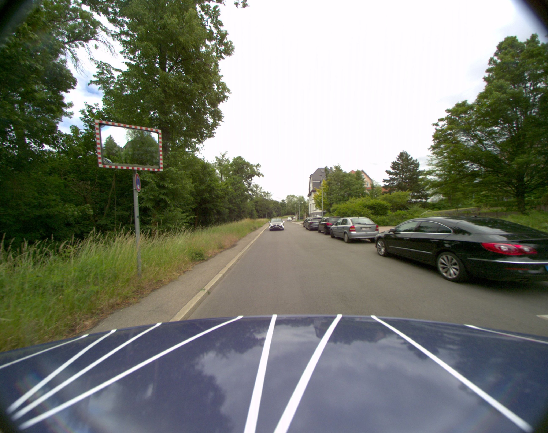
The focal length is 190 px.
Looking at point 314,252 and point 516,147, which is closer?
point 314,252

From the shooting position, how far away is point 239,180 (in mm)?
46636

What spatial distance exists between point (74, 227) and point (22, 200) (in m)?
5.14

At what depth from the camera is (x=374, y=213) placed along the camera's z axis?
2272 centimetres

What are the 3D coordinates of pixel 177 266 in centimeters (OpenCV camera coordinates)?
(-267, 129, 524)

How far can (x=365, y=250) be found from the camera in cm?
897

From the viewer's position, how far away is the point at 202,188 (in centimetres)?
2425

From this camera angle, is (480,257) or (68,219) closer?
(480,257)

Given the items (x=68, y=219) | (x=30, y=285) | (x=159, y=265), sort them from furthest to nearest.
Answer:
(x=68, y=219) > (x=159, y=265) > (x=30, y=285)

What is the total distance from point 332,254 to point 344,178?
3365 centimetres

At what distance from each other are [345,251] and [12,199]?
15.3m

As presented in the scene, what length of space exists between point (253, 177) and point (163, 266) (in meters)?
46.4

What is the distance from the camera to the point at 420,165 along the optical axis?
37.0 m

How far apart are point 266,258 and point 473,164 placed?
14.9 m

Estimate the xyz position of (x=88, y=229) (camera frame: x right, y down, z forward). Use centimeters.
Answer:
(-1304, 77, 1348)

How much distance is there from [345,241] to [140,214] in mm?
16685

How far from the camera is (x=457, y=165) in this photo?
1328cm

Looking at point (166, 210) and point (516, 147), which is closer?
point (166, 210)

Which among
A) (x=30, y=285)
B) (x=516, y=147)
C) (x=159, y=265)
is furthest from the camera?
(x=516, y=147)

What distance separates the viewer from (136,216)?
54.1 feet

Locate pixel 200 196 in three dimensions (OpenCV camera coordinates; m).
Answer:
(-9.53, -2.83, 24.74)

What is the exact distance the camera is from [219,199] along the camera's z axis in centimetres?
2516

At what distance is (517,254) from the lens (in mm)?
3228
